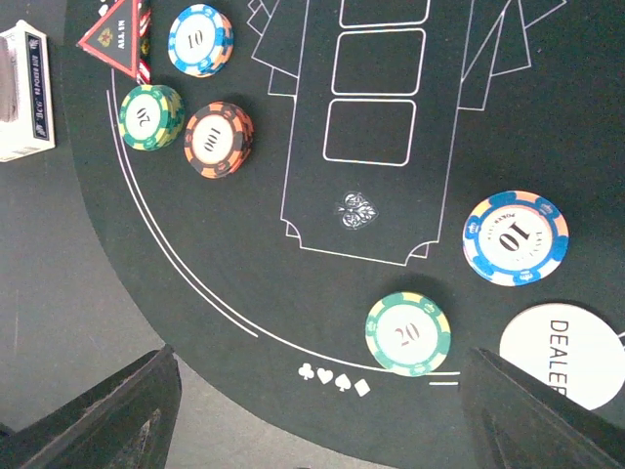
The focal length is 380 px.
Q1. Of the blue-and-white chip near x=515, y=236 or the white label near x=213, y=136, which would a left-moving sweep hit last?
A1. the white label

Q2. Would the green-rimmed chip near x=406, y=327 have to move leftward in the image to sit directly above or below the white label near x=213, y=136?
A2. yes

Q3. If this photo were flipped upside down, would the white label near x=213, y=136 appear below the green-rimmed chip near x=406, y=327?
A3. yes

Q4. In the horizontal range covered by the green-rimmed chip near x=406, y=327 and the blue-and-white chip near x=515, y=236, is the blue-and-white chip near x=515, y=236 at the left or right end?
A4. right

